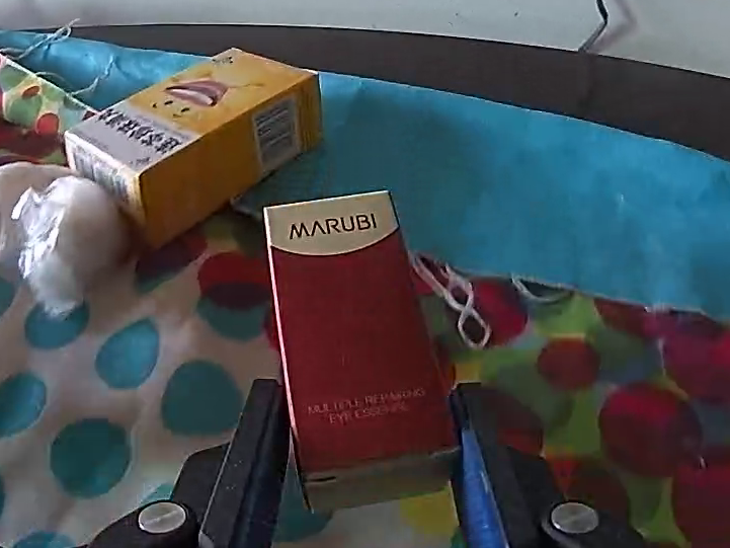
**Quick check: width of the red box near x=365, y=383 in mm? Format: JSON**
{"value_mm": 27}

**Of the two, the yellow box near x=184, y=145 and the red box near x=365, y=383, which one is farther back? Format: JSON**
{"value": "yellow box"}

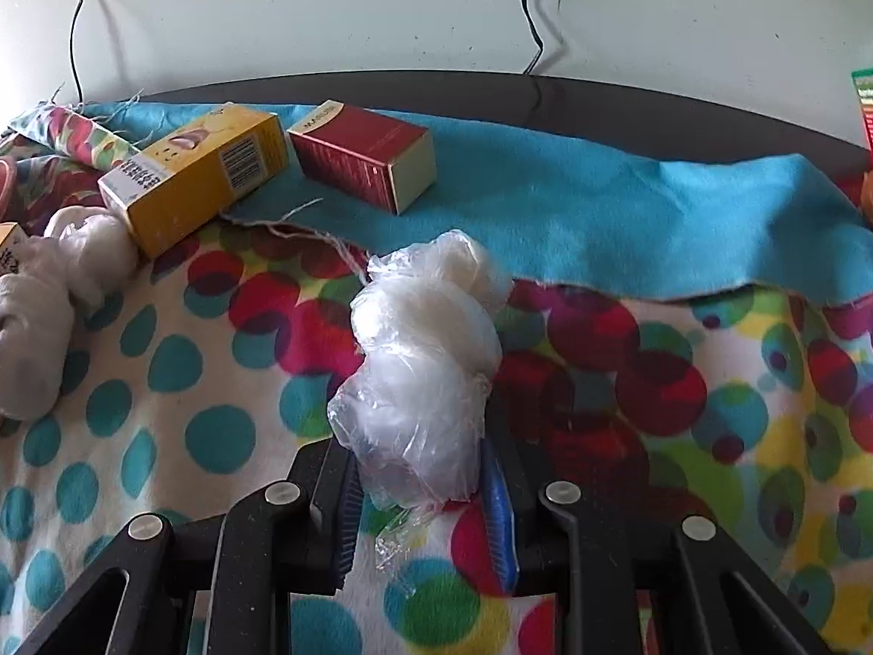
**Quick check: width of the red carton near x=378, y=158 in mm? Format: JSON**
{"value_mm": 37}

